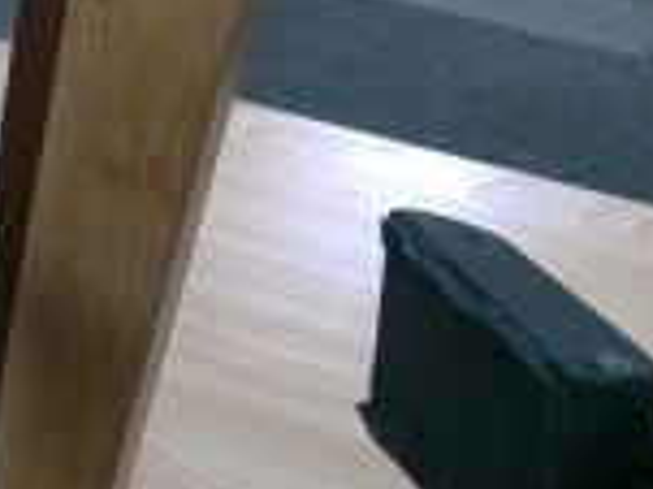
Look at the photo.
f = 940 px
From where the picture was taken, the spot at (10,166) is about 9.1 cm away.
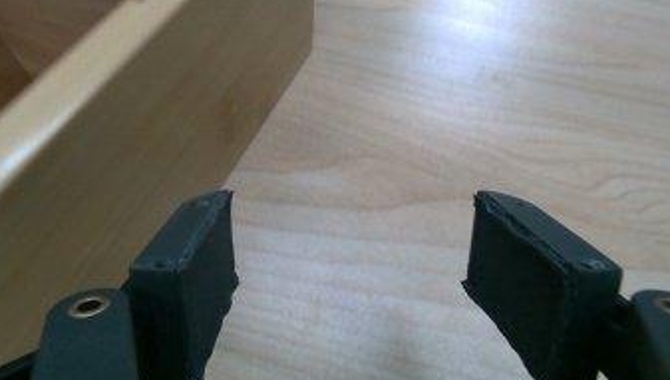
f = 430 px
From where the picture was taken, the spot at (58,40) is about 12.5 cm away.
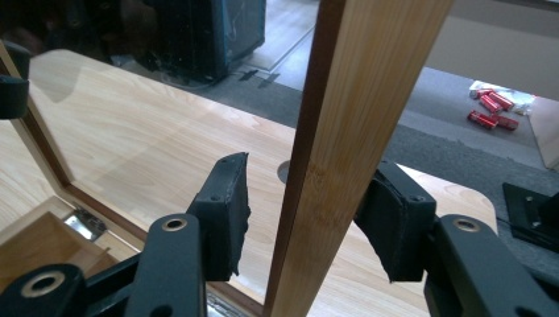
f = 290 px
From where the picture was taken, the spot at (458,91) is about 190.1 cm away.
